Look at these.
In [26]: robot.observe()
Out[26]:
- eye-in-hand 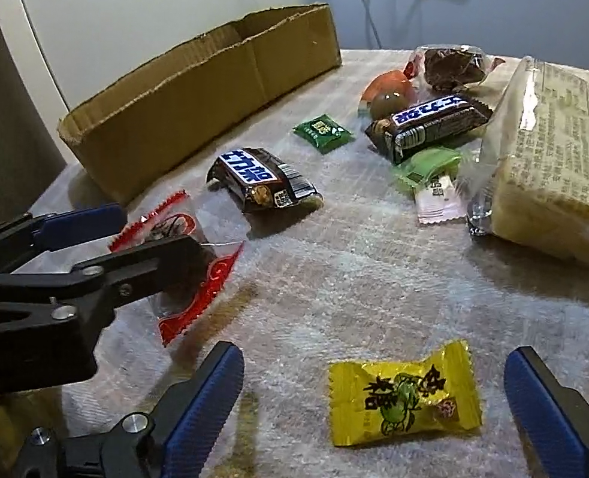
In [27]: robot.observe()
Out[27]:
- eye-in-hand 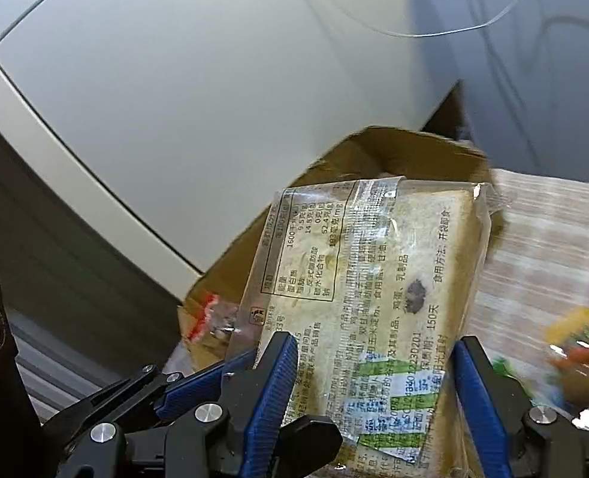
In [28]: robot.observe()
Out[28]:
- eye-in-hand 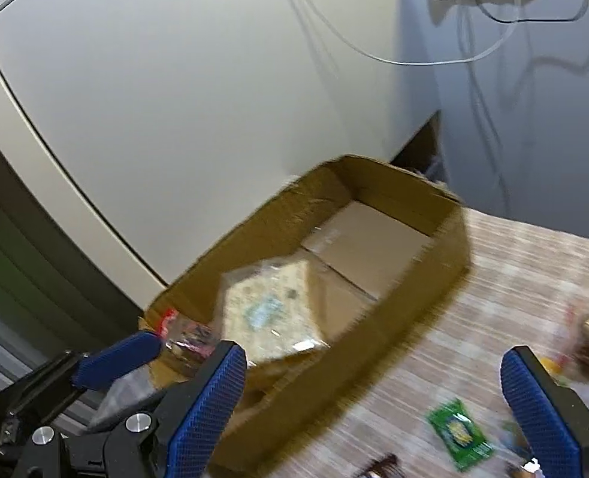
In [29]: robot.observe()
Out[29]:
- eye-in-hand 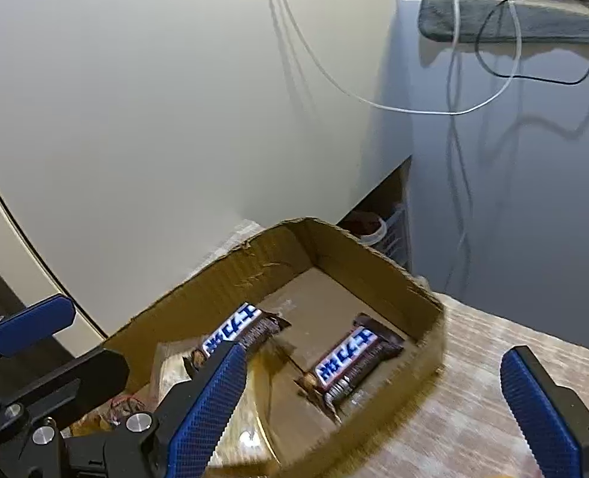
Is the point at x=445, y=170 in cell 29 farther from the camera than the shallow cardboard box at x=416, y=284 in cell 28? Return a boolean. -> true
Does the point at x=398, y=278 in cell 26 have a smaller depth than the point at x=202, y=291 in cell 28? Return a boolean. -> true
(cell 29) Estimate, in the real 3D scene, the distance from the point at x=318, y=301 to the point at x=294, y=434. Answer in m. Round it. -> 0.12 m
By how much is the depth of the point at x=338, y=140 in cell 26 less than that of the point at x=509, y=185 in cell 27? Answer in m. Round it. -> 0.04 m
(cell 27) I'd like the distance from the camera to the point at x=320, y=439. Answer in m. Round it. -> 0.10 m
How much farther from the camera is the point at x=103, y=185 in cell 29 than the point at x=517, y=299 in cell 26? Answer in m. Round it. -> 0.21 m
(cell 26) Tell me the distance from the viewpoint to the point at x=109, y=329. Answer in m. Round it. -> 0.17 m
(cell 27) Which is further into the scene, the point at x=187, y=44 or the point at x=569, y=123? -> the point at x=569, y=123
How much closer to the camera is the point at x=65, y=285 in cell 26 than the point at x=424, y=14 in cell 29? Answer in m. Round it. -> 0.40 m
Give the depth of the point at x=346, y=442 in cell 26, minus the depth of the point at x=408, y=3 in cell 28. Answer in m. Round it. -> -0.47 m
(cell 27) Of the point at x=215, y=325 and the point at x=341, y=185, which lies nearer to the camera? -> the point at x=341, y=185
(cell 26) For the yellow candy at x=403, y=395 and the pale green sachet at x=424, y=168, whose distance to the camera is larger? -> the pale green sachet
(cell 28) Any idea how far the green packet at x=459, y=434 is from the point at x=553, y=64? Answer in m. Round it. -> 0.60 m
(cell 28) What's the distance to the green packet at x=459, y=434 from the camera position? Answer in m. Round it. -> 0.19 m
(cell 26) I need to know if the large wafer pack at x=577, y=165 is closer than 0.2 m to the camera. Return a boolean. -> true
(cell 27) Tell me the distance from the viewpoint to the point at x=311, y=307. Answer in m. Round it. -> 0.13 m
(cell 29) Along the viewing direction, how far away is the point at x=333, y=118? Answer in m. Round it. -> 0.52 m
